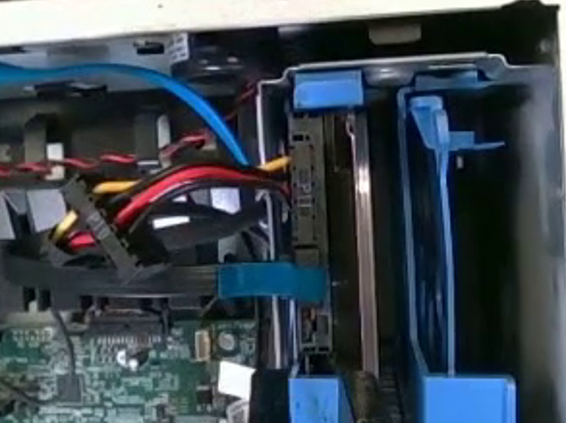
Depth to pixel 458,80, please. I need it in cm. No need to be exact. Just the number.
20
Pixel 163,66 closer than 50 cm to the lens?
Yep
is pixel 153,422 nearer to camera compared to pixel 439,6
Nope
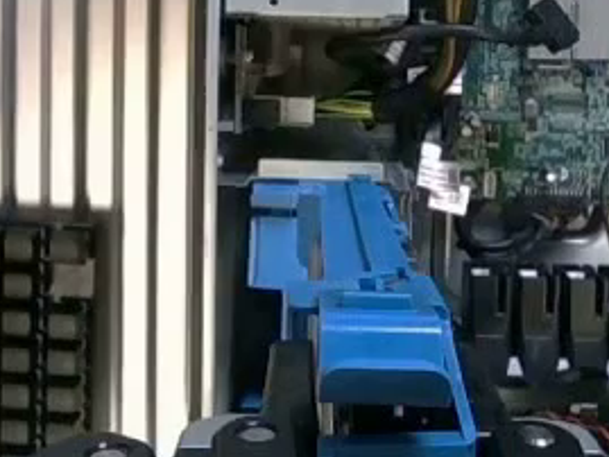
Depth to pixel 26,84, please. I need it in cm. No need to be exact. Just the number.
48
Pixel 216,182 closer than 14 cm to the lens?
Nope
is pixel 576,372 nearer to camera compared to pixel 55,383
Yep
